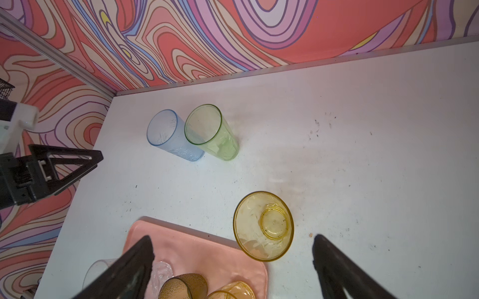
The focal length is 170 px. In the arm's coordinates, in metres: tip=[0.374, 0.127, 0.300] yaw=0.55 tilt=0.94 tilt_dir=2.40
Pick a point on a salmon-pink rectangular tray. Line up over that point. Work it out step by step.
Salmon-pink rectangular tray: at (195, 251)
Spot straight below the gripper: (278, 232)
Gap right in the picture: about -0.191 m
Gap up in the picture: about -0.036 m
Picture right, in the arm's axes = (cos(yaw), sin(yaw)) = (cos(0.55), sin(0.55)) = (0.853, 0.523)
Picture up, in the arm's axes = (-sin(yaw), cos(yaw)) = (-0.523, 0.853)
Move = gap right * picture right + gap up * picture up = -0.191 * (0.853, 0.523) + (-0.036) * (-0.523, 0.853) = (-0.144, -0.131) m
New position = tip + move = (0.374, 0.127) + (-0.144, -0.131) = (0.230, -0.004) m
Distance to move = sqrt((-0.144)^2 + (-0.131)^2) = 0.195 m
Already lined up (within 0.02 m)? 0.195 >= 0.02, so no
